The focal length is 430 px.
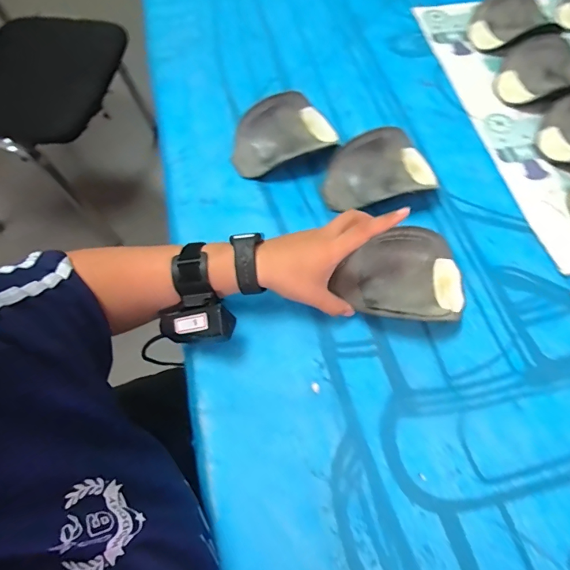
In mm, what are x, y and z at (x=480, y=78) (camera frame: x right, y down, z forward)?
(304, -323, 666)

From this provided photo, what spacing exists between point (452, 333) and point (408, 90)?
0.405 metres

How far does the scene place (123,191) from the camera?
5.054 feet

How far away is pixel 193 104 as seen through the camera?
63.0cm

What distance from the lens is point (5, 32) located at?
1244 millimetres

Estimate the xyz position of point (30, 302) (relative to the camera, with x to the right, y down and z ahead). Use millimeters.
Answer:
(-180, 12, 301)

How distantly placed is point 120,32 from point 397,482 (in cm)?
139.8

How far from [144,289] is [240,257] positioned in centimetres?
10.6

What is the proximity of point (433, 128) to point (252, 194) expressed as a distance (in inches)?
11.46

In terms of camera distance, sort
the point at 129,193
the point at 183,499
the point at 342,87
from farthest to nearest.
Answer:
the point at 129,193
the point at 342,87
the point at 183,499

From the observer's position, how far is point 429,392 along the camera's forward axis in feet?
1.437

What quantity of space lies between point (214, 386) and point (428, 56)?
2.057 ft

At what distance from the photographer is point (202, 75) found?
2.249ft

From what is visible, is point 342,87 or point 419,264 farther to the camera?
point 342,87

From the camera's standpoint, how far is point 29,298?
0.302 m

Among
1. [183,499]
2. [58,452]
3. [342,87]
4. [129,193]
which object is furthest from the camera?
[129,193]

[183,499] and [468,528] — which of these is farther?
[468,528]

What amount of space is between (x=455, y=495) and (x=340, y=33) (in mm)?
712

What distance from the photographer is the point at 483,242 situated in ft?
1.725

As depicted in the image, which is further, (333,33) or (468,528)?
(333,33)

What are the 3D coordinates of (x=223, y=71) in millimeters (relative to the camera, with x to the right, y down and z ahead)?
(-101, -352, 696)

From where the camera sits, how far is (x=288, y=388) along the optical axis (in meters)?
0.439

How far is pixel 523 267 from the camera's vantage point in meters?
0.507
